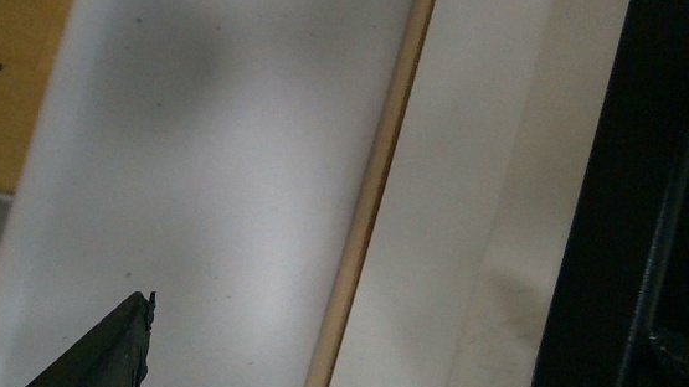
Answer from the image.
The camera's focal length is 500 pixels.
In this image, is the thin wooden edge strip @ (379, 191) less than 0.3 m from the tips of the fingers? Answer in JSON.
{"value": true}
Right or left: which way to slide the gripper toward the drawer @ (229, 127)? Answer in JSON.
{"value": "left"}
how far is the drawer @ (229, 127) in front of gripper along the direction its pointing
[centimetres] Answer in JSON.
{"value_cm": 13.0}
